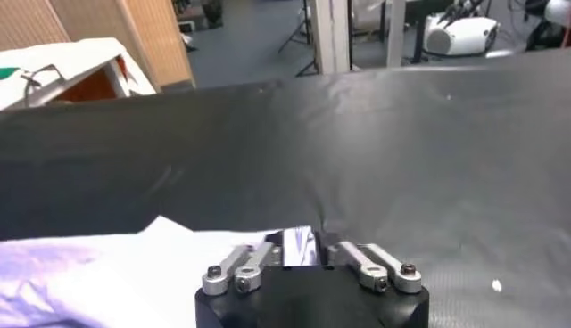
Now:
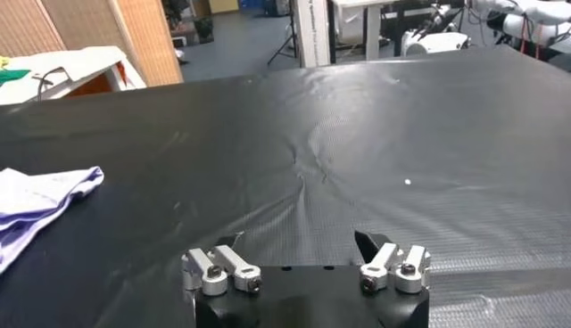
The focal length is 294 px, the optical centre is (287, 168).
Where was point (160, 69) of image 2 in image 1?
[166, 58]
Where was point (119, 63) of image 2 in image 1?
[118, 57]
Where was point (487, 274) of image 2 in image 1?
out of view
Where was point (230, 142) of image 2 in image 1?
[236, 187]
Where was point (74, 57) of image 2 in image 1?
[69, 51]
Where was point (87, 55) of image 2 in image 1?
[83, 49]
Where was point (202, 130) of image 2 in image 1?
[201, 165]
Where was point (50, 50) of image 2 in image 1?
[50, 37]
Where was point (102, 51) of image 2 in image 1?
[99, 43]
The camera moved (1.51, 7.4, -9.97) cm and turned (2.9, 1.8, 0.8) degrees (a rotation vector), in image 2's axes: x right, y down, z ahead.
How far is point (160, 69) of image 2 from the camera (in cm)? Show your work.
Match in image 1: (166, 58)
Lens distortion: small
With the camera's turn undone = (166, 58) rotated by (-2.9, -1.8, -0.8) degrees = (156, 75)
Shift in y = 75 - 69 = 6 px, too small to triangulate
Estimated depth ≈ 246.0 cm
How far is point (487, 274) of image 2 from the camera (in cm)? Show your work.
Match in image 1: out of view, so can't triangulate
Estimated depth ≈ 21.0 cm
